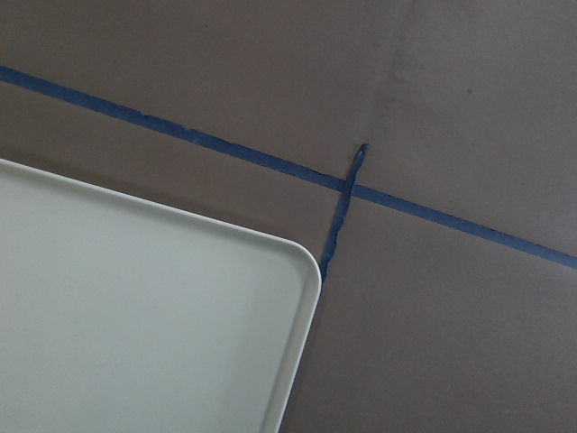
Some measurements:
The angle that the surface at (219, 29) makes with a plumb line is 90 deg.
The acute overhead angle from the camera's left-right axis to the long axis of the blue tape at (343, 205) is 72 deg.
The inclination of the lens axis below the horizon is 79 deg.
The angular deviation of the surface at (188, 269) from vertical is 90 deg.
